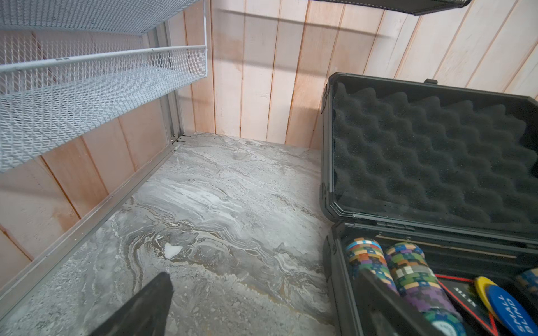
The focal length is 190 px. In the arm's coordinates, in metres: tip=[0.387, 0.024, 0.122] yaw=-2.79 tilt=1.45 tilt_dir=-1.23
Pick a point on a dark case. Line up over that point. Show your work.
Dark case: at (466, 252)
Spot straight below the gripper: below the image
Gap right in the image ≈ 0.230 m
Gap up in the image ≈ 0.074 m
Image right, in the arm's axes = (cos(yaw), sin(yaw)) = (cos(-2.79), sin(-2.79)) = (-0.939, -0.344)
Image up, in the arm's axes = (-sin(yaw), cos(yaw)) = (0.344, -0.939)
Move = gap right · image right + gap up · image up = 0.230 · (-0.939, -0.344) + 0.074 · (0.344, -0.939) = (-0.191, -0.149) m
Target = tip + move = (0.387, 0.024) + (-0.191, -0.149) = (0.196, -0.125) m
Distance to move = √((-0.191)² + (-0.149)²) = 0.242 m
Lined up to begin with (within 0.02 m)? 0.242 ≥ 0.02, so no
